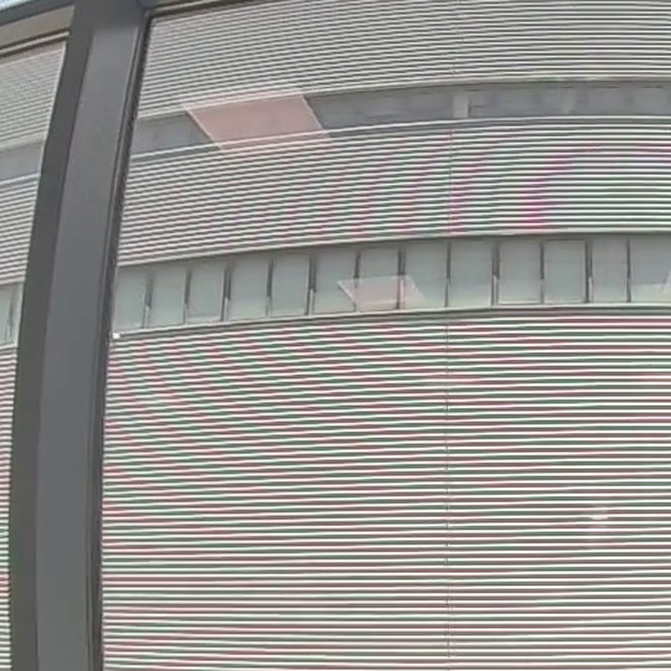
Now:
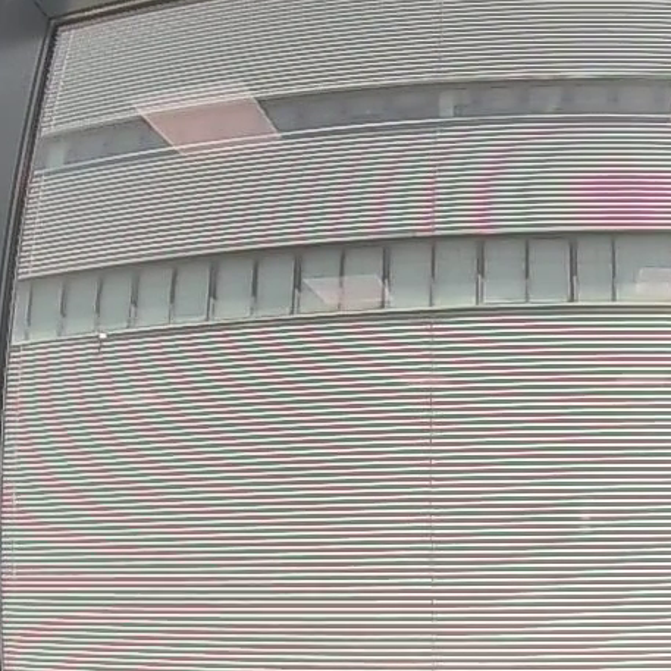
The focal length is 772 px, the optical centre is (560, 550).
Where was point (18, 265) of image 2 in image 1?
[110, 258]
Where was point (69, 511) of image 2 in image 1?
[181, 511]
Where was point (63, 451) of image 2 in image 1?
[174, 449]
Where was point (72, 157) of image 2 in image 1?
[174, 151]
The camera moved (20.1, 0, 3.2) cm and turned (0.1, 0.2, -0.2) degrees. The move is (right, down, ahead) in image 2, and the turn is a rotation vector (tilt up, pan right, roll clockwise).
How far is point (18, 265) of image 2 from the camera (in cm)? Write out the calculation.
In image 1: (110, 258)
Lens distortion: too large to triangulate
Depth by eye: about 119.9 cm
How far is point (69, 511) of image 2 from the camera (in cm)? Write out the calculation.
In image 1: (181, 511)
Lens distortion: too large to triangulate
Depth by eye: about 119.1 cm
